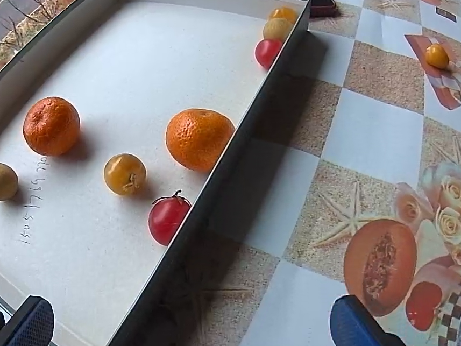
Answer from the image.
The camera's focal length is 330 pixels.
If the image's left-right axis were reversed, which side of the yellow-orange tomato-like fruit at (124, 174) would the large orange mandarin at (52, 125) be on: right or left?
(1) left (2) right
2

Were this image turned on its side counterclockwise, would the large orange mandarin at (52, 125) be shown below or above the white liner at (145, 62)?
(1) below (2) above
1

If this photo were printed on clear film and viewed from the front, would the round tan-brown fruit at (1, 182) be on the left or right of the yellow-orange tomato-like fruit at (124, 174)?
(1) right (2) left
2

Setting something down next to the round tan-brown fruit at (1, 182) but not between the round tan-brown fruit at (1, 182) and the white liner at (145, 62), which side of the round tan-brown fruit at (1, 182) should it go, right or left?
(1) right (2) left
2

